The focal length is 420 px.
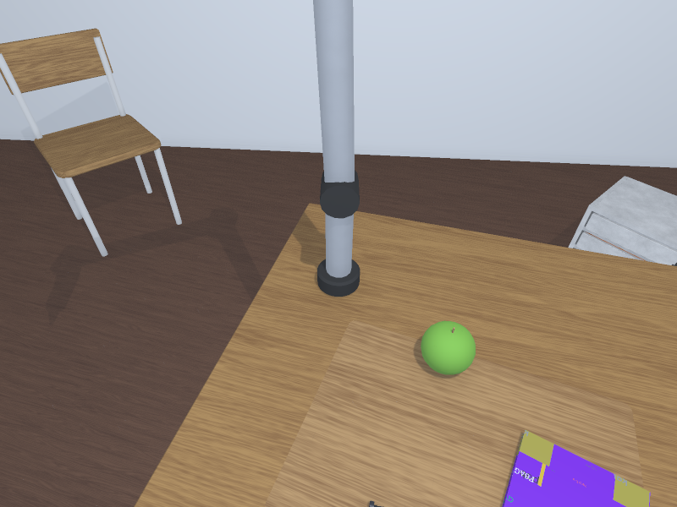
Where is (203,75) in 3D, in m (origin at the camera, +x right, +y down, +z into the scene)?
(-0.801, -1.057, 2.492)

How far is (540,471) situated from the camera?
50.8 cm

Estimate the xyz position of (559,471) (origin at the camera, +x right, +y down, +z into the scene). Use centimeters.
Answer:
(26.8, 26.5, 50.9)

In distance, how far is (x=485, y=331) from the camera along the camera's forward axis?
68.1 cm

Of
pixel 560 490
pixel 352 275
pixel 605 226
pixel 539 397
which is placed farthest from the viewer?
pixel 605 226

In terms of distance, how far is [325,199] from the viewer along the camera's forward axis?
0.60 metres

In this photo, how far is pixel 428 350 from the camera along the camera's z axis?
59.3cm

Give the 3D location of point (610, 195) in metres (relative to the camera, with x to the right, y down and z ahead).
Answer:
(1.038, -0.221, 1.602)

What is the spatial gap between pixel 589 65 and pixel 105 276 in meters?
2.72

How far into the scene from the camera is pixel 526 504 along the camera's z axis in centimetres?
48.2

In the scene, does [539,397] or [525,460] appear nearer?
[525,460]

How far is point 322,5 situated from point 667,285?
0.76 m

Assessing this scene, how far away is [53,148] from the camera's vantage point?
1.84 m

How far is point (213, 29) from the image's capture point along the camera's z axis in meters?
2.32

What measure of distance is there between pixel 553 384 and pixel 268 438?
0.41 m

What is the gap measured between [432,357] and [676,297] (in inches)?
19.43

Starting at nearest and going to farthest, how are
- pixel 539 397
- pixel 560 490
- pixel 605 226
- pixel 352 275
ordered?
pixel 560 490
pixel 539 397
pixel 352 275
pixel 605 226

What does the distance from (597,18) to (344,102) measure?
234.4cm

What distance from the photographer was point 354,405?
1.913 feet

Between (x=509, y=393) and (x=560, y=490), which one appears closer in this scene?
(x=560, y=490)

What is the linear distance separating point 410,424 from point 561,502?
18.8 cm

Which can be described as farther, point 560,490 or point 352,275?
point 352,275

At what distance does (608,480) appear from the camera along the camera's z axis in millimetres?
502
